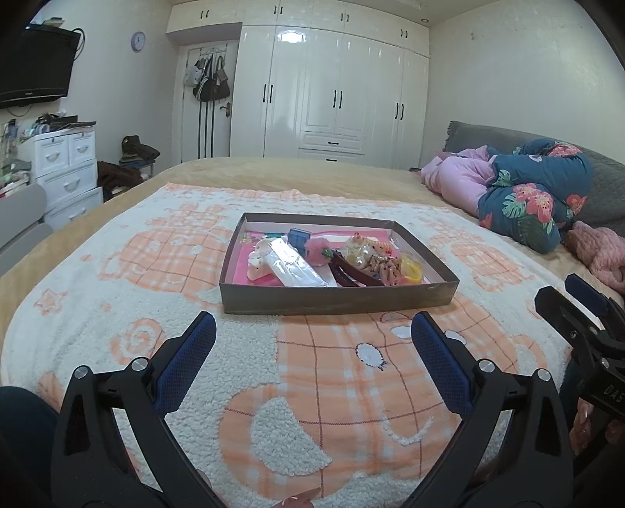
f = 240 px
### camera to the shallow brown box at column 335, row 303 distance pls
approx. 0.25 m

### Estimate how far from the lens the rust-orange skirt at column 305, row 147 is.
no rust-orange skirt visible

